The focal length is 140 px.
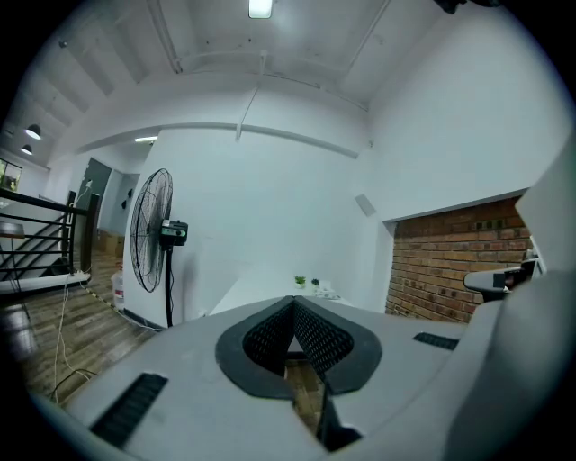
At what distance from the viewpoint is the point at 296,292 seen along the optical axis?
926mm

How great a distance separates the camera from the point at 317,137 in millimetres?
1153

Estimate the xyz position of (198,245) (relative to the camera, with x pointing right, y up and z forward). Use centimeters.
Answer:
(-72.9, -11.8, 96.3)

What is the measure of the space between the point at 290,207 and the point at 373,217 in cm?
77.1

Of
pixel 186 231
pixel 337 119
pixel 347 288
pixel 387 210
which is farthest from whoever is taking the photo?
pixel 337 119

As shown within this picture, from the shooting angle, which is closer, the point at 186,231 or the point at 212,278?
the point at 186,231

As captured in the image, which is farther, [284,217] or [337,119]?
[337,119]

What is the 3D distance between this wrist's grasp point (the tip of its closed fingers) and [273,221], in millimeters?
988

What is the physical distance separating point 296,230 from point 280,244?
17.2 centimetres

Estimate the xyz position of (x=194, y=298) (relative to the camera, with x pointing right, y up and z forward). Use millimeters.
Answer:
(-776, -556, 910)

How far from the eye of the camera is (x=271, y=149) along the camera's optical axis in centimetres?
113.4

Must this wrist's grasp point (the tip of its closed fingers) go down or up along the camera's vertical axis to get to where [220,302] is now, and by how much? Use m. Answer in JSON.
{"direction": "down", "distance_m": 0.303}

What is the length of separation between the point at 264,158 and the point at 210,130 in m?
0.664

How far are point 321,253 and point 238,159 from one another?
1093 millimetres

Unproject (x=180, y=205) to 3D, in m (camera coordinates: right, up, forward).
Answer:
(-0.926, 0.210, 0.960)

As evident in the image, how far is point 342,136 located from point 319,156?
0.369 metres

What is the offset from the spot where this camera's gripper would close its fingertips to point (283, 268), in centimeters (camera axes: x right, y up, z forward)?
(-5.6, -25.2, 95.0)

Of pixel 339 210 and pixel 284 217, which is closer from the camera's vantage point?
pixel 284 217

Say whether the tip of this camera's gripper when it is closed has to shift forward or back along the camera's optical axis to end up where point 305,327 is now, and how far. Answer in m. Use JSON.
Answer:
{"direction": "back", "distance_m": 0.024}

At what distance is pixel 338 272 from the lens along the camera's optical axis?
44.58 inches

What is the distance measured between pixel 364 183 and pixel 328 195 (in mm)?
363

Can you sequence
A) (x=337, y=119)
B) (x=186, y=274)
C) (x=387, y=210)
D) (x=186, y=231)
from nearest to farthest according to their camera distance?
(x=186, y=231) < (x=186, y=274) < (x=387, y=210) < (x=337, y=119)

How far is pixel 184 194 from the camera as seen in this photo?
974mm

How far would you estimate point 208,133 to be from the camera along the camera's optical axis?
1.043m

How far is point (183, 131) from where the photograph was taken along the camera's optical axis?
99.7cm

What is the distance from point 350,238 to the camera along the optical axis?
118.1cm

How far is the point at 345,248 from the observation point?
1.162 metres
